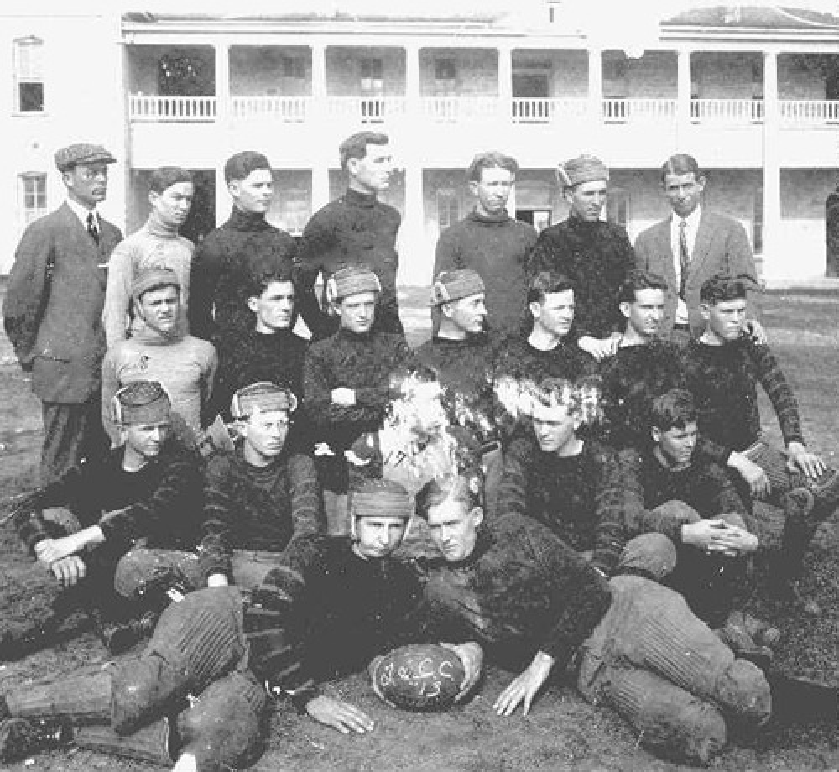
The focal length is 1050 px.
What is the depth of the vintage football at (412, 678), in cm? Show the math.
Opposite edges: (370, 677), (464, 677)
Actual size: about 39.4 cm
Size in pixels = 464 - 370 = 94 px
Distance = focal length * actual size / size in pixels = 1050 * 39.4 / 94 = 440.1 cm
